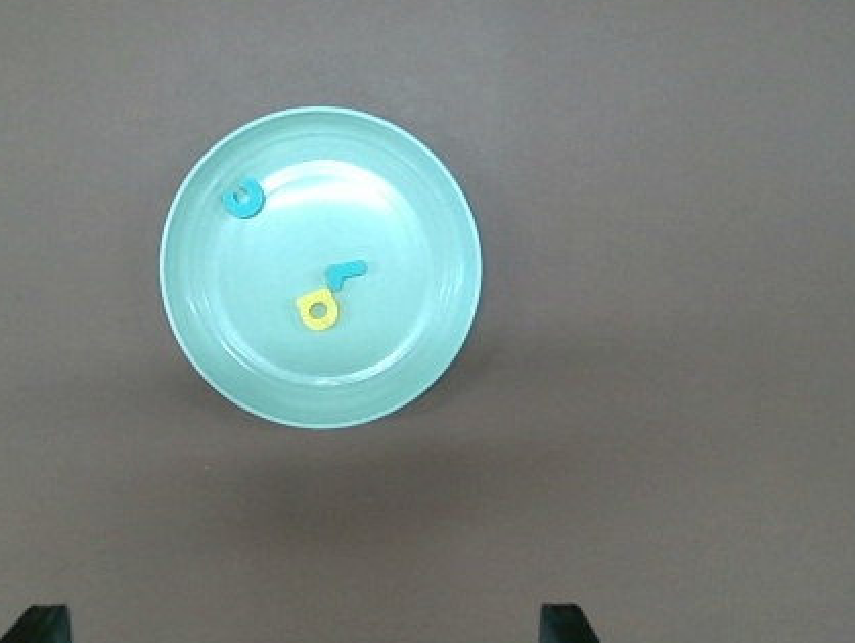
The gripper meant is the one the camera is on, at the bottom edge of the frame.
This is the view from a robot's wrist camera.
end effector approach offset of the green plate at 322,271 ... 35 cm
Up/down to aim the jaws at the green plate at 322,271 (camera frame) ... Up
